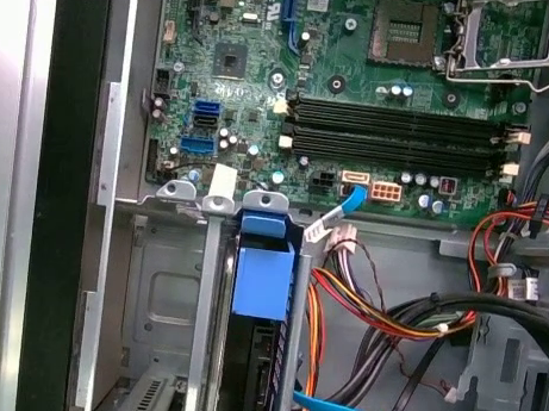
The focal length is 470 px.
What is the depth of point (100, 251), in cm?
17.8
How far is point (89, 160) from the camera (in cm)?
16.8
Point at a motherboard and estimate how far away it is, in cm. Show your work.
Pixel: (318, 88)
Edge pixels: (156, 67), (528, 108)
Size in the image = √((528 − 156)² + (108 − 67)²) = 374 px
True size ≈ 24.5 cm
Distance from the camera = focal length × true size ÷ size in the image = 470 × 24.5 ÷ 374 = 30.8 cm
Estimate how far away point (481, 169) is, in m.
0.304
